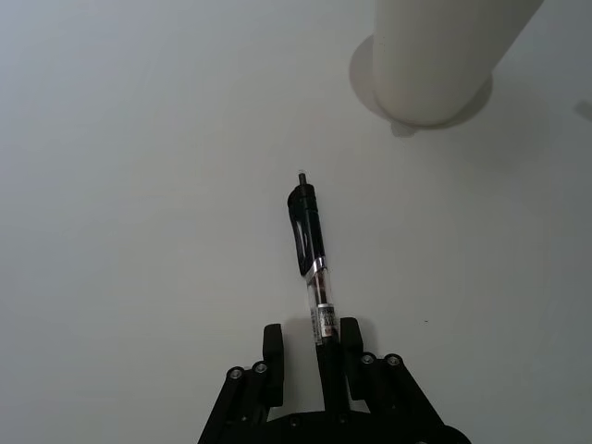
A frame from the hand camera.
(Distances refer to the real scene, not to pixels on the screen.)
The straight-line distance between the spot at column 359, row 301 and the spot at column 136, row 224 is 119 millimeters.
In the depth comparison of the spot at column 376, row 137 and the spot at column 359, row 301, the closer one is the spot at column 359, row 301.
Looking through the camera, the spot at column 136, row 224 is about 188 millimeters away.
The spot at column 513, row 331 has a depth from the camera of 177 millimeters.
The camera depth at the spot at column 516, row 277 is 184 millimeters.
From the viewpoint of this photo, the spot at column 183, row 248 is 183 millimeters away.
From where the picture was taken, the spot at column 360, row 245 is about 181 millimeters away.
